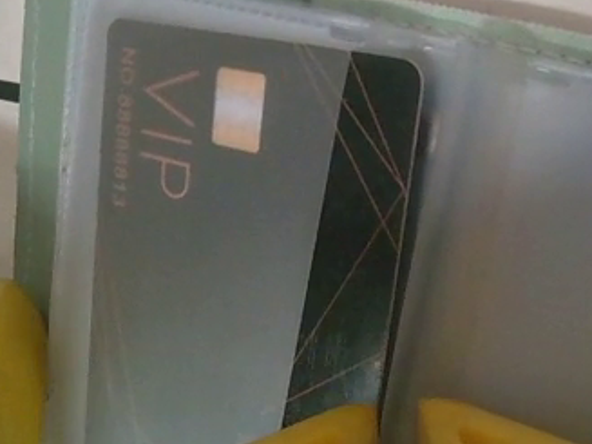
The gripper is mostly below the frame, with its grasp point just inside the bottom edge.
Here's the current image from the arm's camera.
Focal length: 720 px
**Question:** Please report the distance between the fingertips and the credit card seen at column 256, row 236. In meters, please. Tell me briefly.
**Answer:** Looks like 0.035 meters.

